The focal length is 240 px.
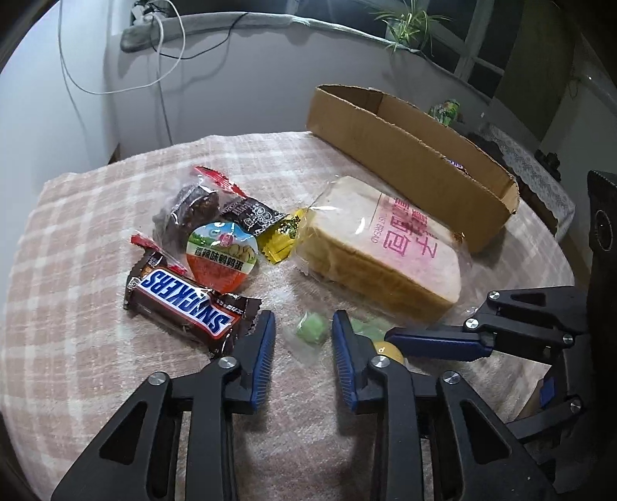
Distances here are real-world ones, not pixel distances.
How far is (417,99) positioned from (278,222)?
897 millimetres

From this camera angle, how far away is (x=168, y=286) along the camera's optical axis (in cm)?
10.4

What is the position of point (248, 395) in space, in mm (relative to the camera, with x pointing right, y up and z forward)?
(-18, -46, 67)

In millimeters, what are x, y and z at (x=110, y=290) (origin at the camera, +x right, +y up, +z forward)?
(-120, -21, 109)

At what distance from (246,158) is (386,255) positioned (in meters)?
0.17

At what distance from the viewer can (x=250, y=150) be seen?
221mm

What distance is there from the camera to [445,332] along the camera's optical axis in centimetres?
10.2

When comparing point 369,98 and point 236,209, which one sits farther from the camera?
point 369,98

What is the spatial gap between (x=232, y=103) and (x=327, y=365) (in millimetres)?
639

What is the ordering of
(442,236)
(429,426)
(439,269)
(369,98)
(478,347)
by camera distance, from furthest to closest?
1. (369,98)
2. (442,236)
3. (439,269)
4. (478,347)
5. (429,426)

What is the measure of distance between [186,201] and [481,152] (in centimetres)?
35.6

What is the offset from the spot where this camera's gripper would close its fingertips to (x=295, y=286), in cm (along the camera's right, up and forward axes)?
(-0.5, 1.7, 0.8)

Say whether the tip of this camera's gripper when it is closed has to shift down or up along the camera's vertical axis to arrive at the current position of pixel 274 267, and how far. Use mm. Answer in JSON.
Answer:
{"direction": "up", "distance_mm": 28}

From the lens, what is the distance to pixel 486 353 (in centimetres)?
8.4

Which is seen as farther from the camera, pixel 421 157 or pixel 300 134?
pixel 300 134

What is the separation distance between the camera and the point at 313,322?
12.3cm

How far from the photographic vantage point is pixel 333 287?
0.463 feet

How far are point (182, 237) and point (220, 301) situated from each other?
4.6 centimetres

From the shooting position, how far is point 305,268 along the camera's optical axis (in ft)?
0.46

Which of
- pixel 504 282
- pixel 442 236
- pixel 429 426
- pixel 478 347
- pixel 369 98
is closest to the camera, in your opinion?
pixel 429 426

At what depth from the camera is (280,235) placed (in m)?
0.15

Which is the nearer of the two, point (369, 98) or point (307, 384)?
point (307, 384)

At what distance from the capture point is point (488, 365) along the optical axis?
4.64 inches

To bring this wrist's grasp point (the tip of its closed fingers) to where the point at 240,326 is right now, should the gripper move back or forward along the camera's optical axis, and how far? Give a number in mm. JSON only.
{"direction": "back", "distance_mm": 20}

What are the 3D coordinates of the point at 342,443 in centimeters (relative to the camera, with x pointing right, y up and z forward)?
(1.8, -8.9, 8.6)

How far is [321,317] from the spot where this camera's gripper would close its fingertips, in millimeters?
11

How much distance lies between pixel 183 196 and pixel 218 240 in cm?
4.3
